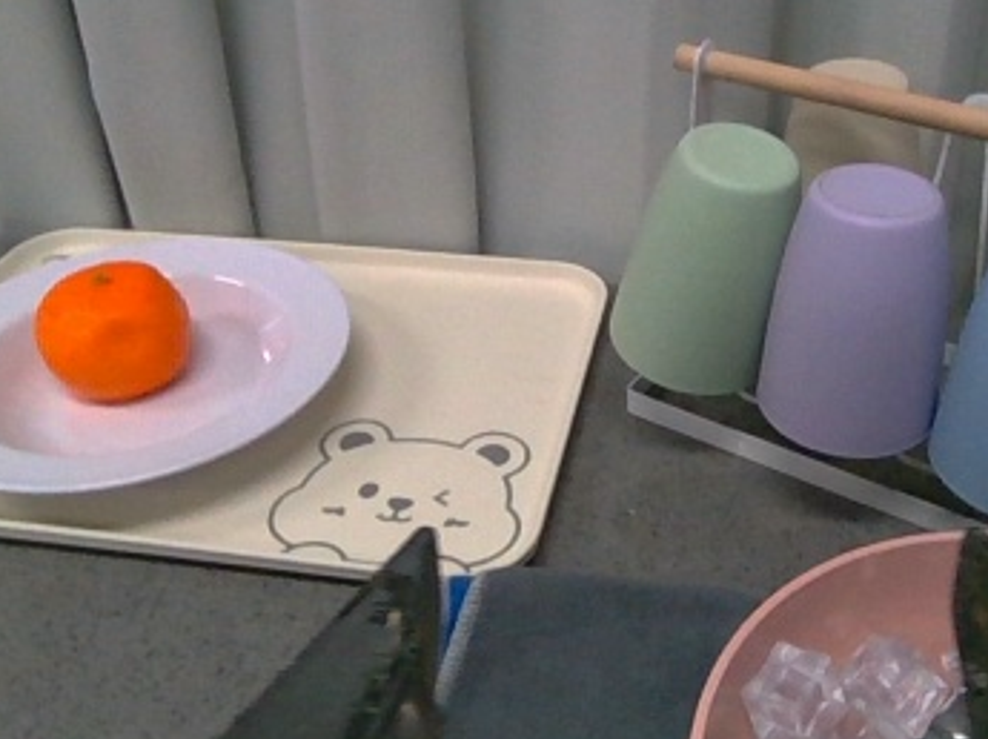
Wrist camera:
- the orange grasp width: 7.5 cm.
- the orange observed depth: 57.3 cm.
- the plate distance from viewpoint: 64.2 cm.
